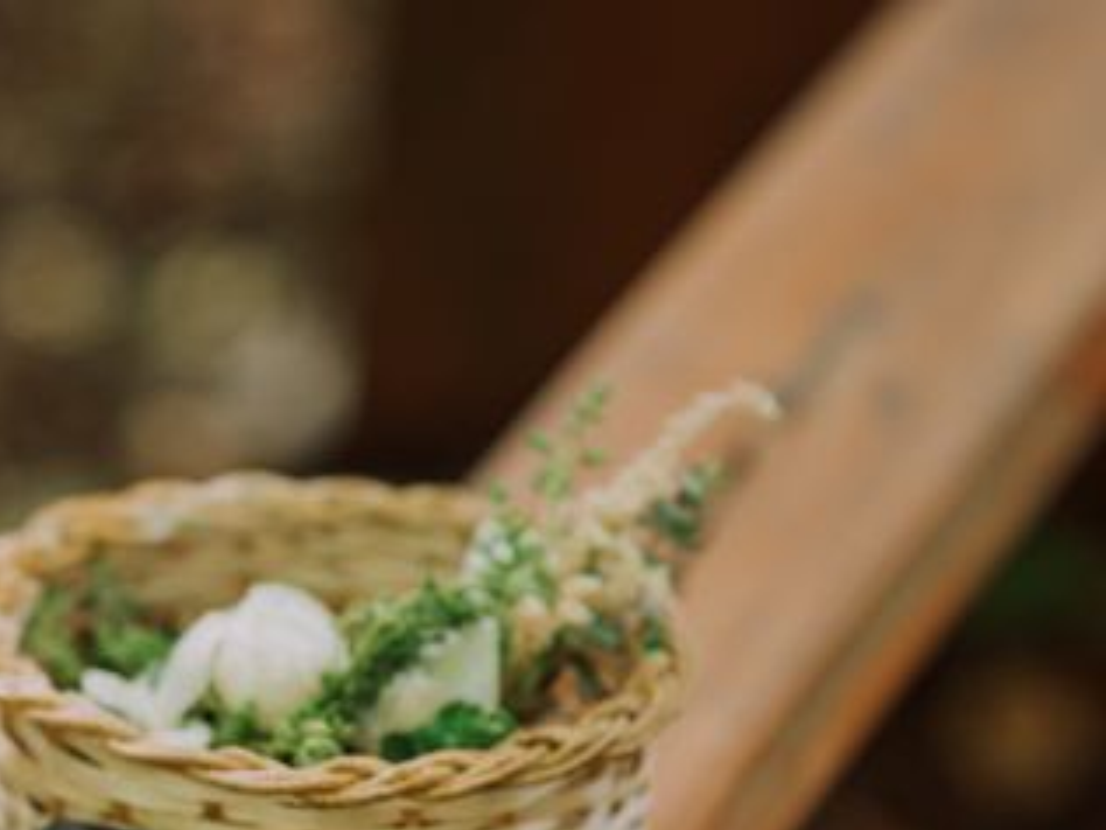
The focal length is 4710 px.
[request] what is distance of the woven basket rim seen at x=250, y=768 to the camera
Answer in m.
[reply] roughly 0.850 meters
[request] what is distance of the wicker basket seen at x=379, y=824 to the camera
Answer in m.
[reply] roughly 0.853 meters
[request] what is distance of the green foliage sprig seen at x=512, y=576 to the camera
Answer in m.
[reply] roughly 0.901 meters
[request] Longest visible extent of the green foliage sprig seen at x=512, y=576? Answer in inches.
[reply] roughly 5.8 inches
